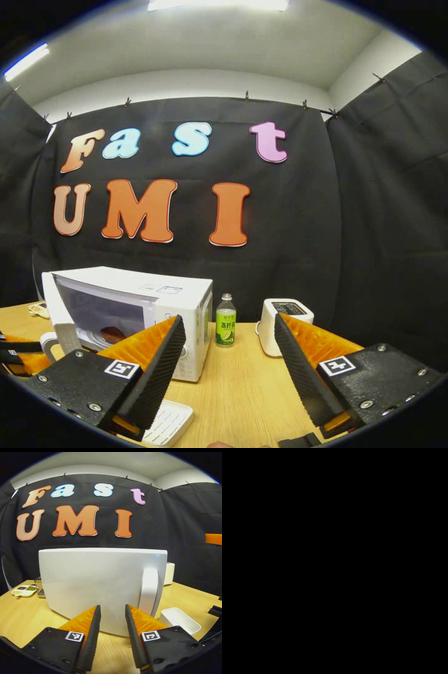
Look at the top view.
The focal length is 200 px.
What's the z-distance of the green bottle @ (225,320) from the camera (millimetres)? ~503 mm
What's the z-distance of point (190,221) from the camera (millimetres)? ~799 mm
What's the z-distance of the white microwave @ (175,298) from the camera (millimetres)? ~342 mm
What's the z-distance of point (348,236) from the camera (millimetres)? ~759 mm
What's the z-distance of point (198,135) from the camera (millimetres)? ~861 mm
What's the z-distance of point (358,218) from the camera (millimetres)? ~718 mm
